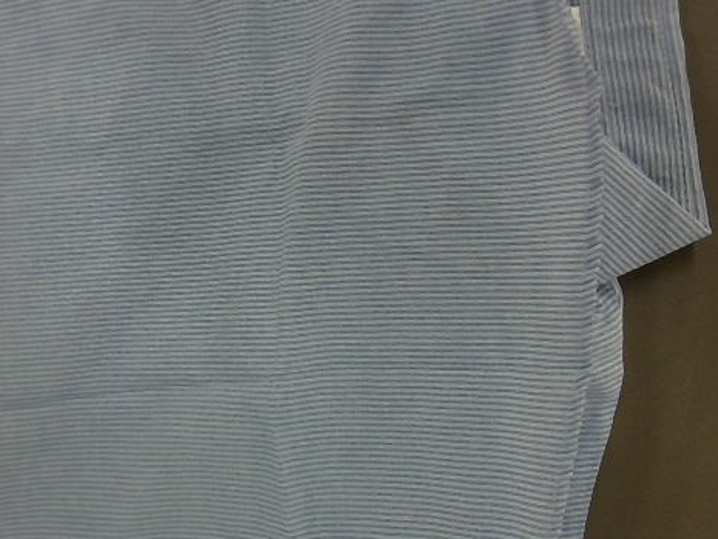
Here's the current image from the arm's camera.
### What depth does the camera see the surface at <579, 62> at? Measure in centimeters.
The z-distance from the camera to the surface at <579, 62> is 26.7 cm.

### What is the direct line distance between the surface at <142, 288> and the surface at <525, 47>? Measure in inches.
In the real scene, the surface at <142, 288> and the surface at <525, 47> are separated by 7.7 in, point to point.

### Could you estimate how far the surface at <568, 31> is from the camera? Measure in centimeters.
From the viewpoint of this photo, the surface at <568, 31> is 27.2 cm away.

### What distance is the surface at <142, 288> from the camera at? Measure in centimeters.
The surface at <142, 288> is at a depth of 32.9 cm.

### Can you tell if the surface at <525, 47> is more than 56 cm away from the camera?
No

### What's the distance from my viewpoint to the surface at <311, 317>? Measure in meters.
In this image, the depth of the surface at <311, 317> is roughly 0.305 m.

